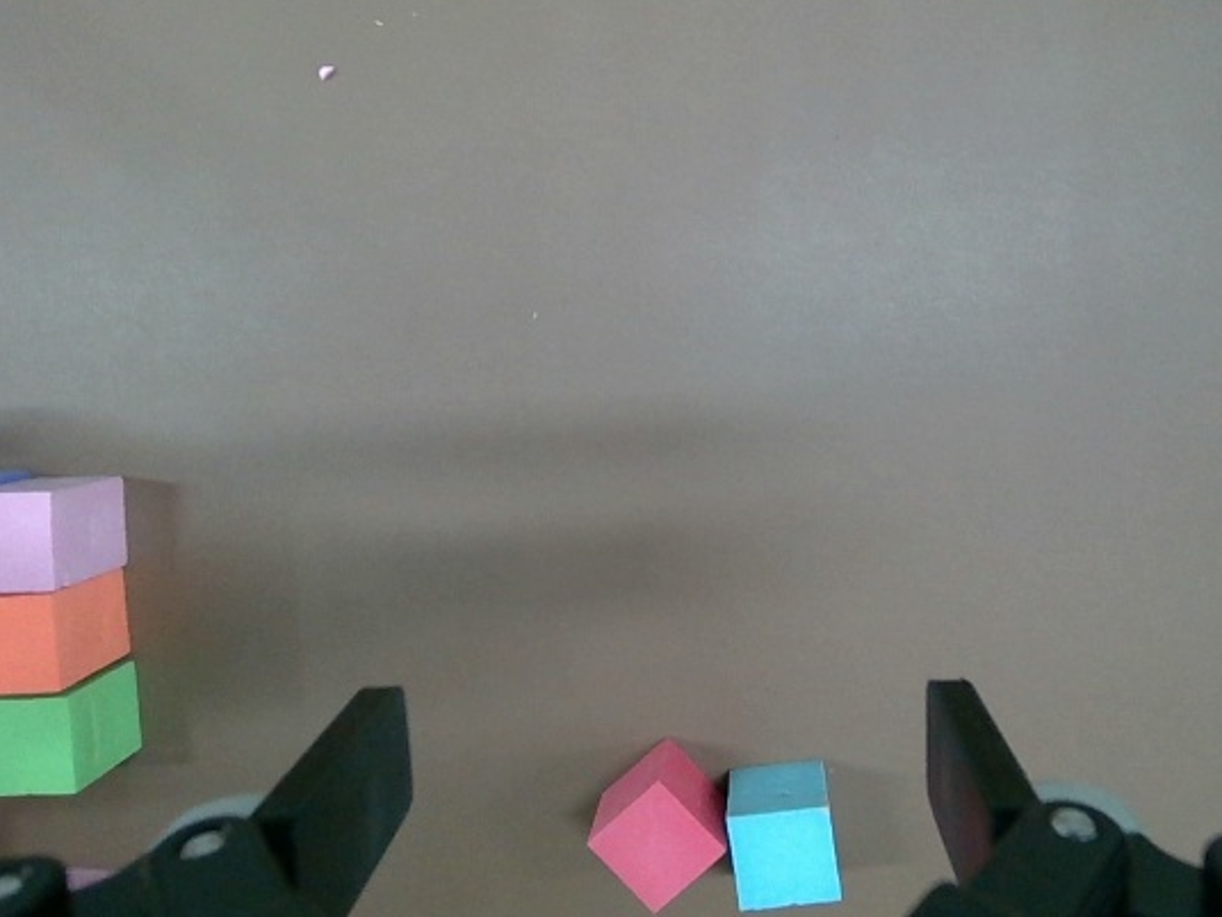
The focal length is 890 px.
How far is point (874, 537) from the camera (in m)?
0.56
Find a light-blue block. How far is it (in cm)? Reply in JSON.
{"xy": [780, 824], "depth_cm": 51.9}
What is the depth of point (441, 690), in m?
0.57
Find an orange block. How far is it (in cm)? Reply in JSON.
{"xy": [55, 637], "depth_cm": 51.8}
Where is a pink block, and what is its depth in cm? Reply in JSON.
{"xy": [660, 831], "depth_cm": 51.8}
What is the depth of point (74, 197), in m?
0.56
